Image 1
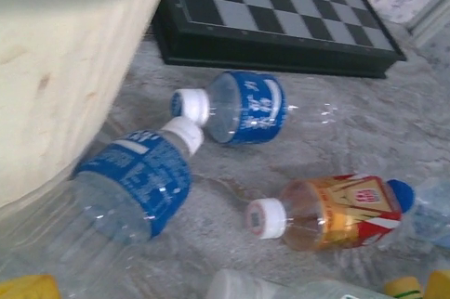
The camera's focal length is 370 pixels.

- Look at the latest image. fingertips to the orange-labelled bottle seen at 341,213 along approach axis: 0.166 meters
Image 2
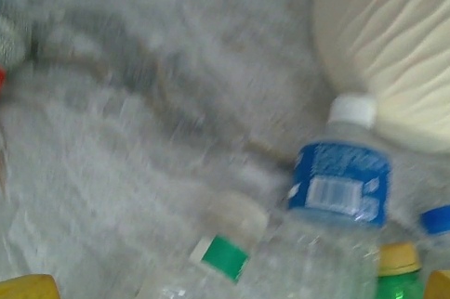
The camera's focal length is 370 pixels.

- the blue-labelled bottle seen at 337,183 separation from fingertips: 0.145 meters
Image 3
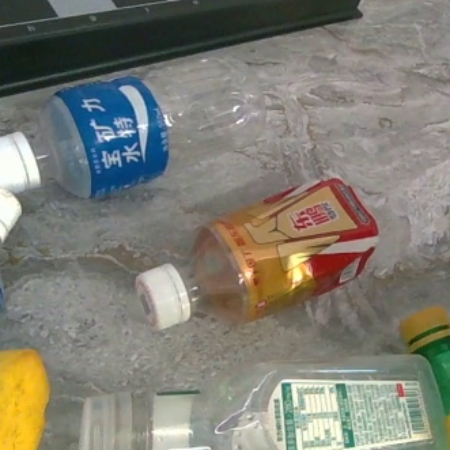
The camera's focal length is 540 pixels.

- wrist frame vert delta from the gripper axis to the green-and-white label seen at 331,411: 0.119 meters down
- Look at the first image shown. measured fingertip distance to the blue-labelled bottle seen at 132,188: 0.129 meters
